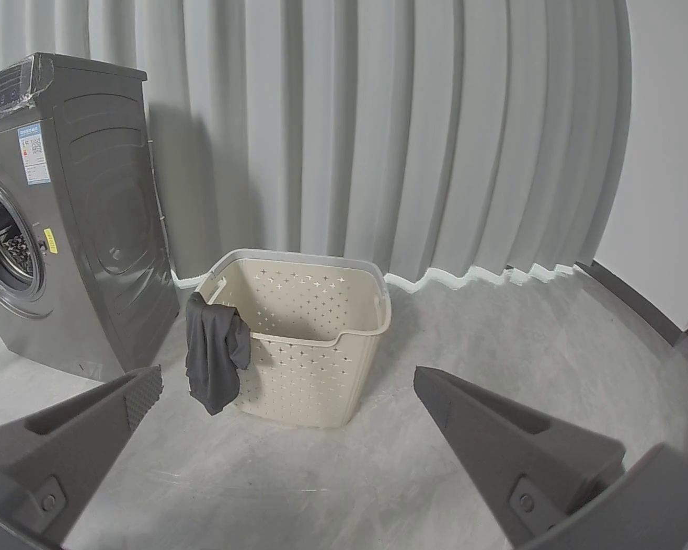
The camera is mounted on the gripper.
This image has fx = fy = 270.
Quick sanity check: point <359, 233> more than 1400 mm out from the camera? True or false?
=> false
Distance of point <376, 328> from the lens?
=> 585 mm
What's the depth of point <208, 403> in this frame?
=> 459 mm
What's the as-the-crow-flies distance from point <376, 328> to point <457, 399>?
=> 502 mm
Ranking point <215, 8> and point <457, 399> by distance from the camera, which comes out farther?
=> point <215, 8>
Between point <208, 403> and point <129, 248>, how far is it?
=> 437 mm
If you measured straight from point <359, 233> to point <215, 8> with a ruler, what would you get?
=> 961 mm
